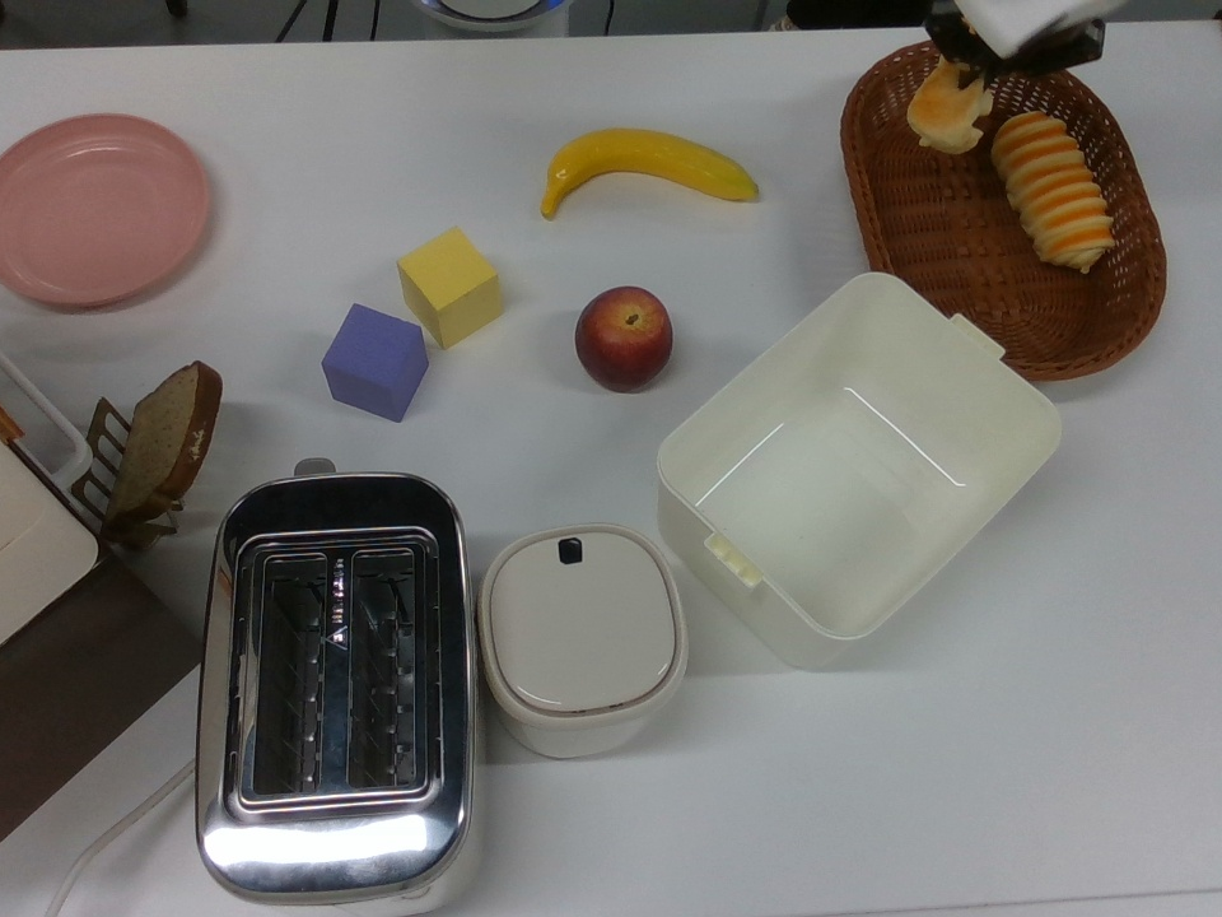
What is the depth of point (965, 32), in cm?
84.6
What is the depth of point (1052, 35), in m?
0.750
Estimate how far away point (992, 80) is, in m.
0.876
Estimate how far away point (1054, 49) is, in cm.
82.9
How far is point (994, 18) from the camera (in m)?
0.688
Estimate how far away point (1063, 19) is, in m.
0.698
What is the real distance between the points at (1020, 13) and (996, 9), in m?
0.014
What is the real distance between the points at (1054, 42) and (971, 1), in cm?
10.4
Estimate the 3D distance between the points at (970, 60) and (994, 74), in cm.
3.1
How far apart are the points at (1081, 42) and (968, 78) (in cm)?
9.0
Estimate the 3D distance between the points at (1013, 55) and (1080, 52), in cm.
4.4
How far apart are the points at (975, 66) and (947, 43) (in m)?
0.037
